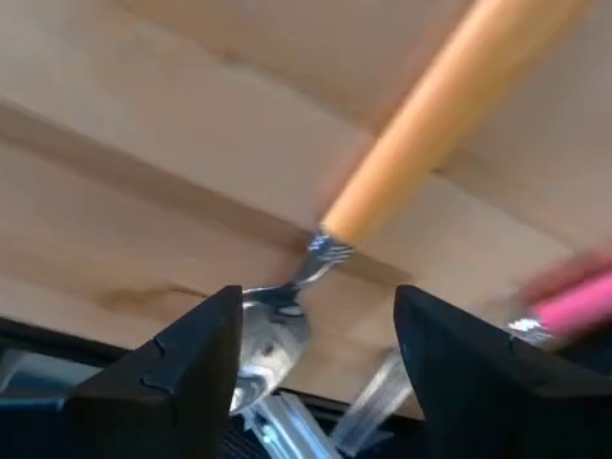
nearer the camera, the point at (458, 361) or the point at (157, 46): the point at (458, 361)
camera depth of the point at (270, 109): 11.4 centimeters
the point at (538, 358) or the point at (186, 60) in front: the point at (538, 358)
